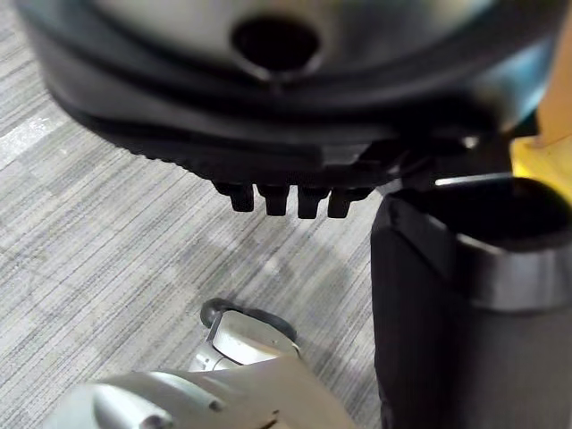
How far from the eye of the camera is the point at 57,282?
54.3cm

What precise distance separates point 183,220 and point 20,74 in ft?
1.70

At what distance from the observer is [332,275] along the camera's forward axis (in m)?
0.62

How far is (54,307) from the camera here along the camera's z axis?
53.4 centimetres

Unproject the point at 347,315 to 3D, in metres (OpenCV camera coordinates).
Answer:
(0.112, 0.200, 0.614)

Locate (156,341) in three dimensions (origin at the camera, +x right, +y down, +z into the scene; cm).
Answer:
(-29.0, 23.2, 55.0)

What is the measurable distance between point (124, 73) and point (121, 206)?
0.65 m

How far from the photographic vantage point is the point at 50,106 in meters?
0.60

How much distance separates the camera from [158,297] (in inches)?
22.25

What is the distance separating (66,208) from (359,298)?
0.67m

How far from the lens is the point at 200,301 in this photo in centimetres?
57.5

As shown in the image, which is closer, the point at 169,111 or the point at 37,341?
the point at 169,111

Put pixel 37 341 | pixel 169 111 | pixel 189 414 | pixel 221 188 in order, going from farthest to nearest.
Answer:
pixel 37 341, pixel 189 414, pixel 221 188, pixel 169 111

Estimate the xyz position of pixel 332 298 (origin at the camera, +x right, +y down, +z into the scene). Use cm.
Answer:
(8.0, 16.0, 61.6)

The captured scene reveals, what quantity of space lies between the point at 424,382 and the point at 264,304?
56.6 centimetres

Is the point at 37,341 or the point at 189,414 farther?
the point at 37,341

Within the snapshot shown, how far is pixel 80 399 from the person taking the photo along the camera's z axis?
0.493ft

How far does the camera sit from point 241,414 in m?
0.17

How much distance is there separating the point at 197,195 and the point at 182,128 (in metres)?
0.59

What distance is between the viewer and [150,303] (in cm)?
56.1

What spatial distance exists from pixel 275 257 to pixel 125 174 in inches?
14.98

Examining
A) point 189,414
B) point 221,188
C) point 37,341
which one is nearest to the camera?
point 221,188
